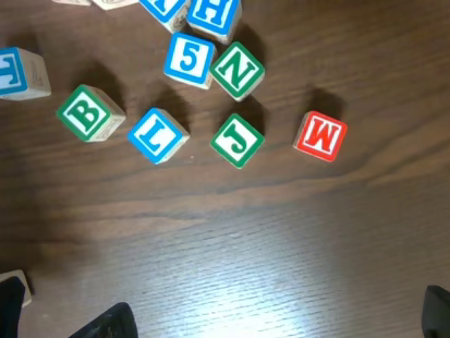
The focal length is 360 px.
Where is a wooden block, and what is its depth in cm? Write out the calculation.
Position in the image: (323, 130)
Endpoints: (301, 128), (341, 144)
Size in the image = sqrt((341 - 301)^2 + (144 - 128)^2) = 43 px
Physical size ≈ 3.2 cm
Depth = focal length * physical size / size in the image = 360 * 3.2 / 43 = 26.8 cm
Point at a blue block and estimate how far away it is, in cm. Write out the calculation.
Position in the image: (158, 135)
Endpoints: (140, 119), (174, 152)
Size in the image = sqrt((174 - 140)^2 + (152 - 119)^2) = 47 px
Physical size ≈ 3.3 cm
Depth = focal length * physical size / size in the image = 360 * 3.3 / 47 = 25.3 cm
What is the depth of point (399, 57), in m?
0.281
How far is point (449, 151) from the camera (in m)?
0.295
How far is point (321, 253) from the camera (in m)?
0.308
